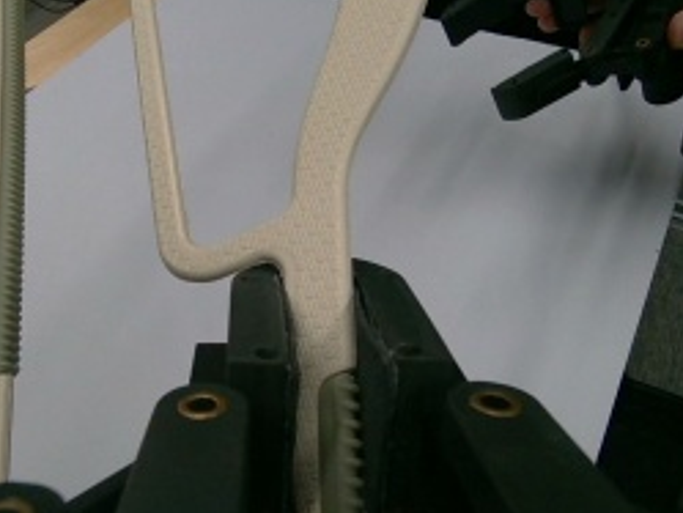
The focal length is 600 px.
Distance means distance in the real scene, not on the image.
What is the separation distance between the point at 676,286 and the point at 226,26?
104.6cm

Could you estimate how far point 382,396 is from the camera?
78 millimetres

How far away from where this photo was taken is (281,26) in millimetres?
562

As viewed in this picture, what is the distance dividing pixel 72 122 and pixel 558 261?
37.8 cm

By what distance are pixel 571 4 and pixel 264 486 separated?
363 millimetres

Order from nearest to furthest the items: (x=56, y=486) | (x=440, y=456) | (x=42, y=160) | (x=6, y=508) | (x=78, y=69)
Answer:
(x=6, y=508) → (x=440, y=456) → (x=56, y=486) → (x=42, y=160) → (x=78, y=69)

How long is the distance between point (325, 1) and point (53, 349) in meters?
0.43

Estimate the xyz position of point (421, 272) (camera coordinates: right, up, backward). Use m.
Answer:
(0.047, -0.011, -0.383)

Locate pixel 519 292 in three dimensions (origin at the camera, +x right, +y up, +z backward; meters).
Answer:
(0.105, -0.022, -0.377)

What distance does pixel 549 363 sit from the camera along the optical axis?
34.7 cm

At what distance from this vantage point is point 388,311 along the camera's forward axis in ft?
0.29

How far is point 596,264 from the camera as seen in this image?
0.39 metres

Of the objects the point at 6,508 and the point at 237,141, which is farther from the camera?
the point at 237,141

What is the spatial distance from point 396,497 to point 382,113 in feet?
1.41

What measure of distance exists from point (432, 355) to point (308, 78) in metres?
0.47

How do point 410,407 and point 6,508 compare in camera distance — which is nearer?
point 6,508

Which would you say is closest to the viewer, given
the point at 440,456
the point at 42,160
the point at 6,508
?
the point at 6,508

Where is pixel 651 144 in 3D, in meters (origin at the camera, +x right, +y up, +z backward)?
(0.219, 0.080, -0.468)

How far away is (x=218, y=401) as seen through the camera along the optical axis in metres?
0.07

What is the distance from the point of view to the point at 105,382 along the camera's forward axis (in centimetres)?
32.0

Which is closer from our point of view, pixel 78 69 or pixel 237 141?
pixel 237 141

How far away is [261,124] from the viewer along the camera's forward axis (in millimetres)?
470

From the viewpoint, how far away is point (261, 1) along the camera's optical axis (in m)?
0.59
